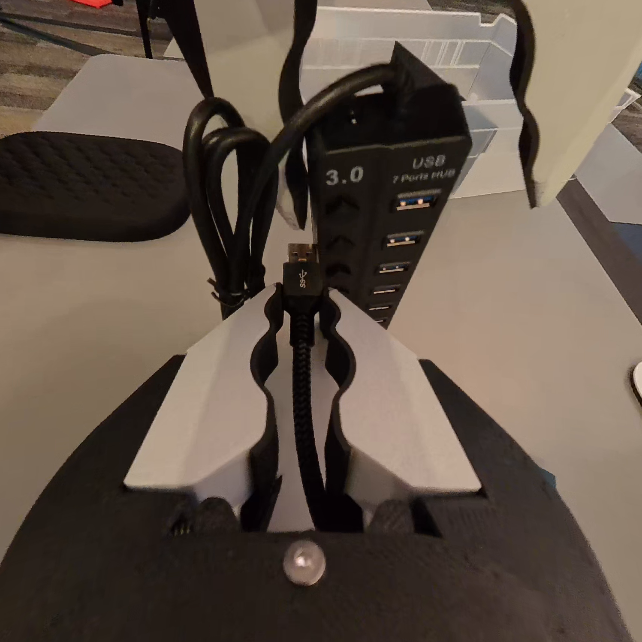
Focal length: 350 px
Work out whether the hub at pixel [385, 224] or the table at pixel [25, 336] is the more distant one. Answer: the table
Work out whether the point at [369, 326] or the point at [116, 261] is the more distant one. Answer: the point at [116, 261]
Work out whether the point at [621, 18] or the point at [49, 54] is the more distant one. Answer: the point at [49, 54]
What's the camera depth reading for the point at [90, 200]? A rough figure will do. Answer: 27 centimeters
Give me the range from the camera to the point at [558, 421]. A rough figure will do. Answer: 25 centimeters
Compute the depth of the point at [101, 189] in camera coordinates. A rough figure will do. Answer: 28 centimeters
